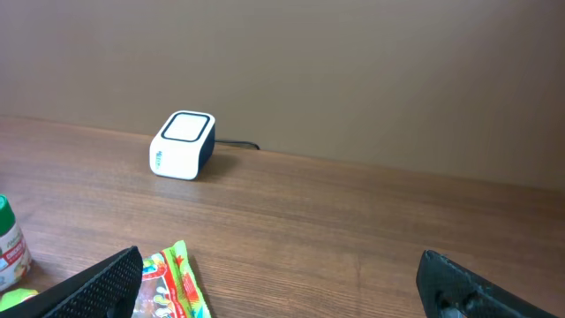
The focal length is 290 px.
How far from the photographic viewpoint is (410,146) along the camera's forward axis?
586mm

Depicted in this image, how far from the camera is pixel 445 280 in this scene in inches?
3.11

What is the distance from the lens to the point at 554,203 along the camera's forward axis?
53.4 centimetres

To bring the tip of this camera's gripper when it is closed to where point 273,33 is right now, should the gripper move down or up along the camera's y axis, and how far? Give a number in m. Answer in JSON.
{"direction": "up", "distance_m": 0.268}

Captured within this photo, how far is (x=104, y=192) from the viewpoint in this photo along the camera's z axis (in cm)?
44.9

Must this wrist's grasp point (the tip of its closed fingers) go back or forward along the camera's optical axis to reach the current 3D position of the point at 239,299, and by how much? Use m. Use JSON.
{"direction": "forward", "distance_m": 0.201}

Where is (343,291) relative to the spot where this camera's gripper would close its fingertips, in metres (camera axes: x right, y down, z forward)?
(0.071, 0.114, 0.221)

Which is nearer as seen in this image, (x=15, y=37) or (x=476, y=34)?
(x=476, y=34)

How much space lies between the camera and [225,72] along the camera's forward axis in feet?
1.904

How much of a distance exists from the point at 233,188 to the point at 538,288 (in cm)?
43.2

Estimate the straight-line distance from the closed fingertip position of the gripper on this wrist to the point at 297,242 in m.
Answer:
0.299

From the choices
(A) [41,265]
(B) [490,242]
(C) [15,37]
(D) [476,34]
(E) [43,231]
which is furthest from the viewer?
(C) [15,37]

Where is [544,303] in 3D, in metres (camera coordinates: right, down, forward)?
(0.302, 0.166, 0.326)

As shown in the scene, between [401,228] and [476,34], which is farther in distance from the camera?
[476,34]

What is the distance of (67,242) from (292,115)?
42.6 cm

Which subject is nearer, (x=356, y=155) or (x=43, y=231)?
(x=43, y=231)

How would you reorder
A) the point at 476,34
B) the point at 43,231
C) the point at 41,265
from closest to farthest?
the point at 41,265, the point at 43,231, the point at 476,34

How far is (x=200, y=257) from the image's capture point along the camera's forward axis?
1.127 ft

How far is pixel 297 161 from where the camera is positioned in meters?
0.607

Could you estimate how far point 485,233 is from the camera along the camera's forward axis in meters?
0.433

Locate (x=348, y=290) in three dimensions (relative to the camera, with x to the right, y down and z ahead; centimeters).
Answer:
(7.7, 14.8, 31.9)

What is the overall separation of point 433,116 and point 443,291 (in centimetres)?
54.9

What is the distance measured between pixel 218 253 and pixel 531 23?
60.2cm

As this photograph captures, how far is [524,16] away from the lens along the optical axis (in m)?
0.462

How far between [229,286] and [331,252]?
0.452ft

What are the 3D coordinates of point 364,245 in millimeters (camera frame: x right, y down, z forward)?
(115, 118, 388)

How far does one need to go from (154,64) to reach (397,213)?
550 mm
